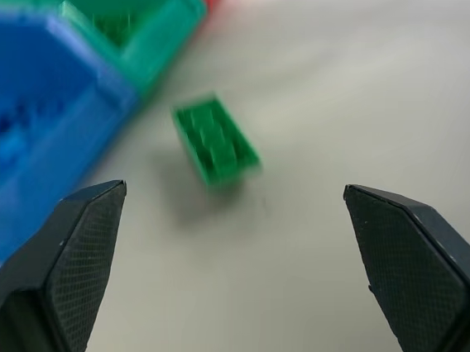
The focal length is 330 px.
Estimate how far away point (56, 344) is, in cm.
6.2
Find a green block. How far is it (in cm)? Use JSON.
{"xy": [218, 149], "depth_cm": 18.6}
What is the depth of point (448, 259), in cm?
6.1
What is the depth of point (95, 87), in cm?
19.5
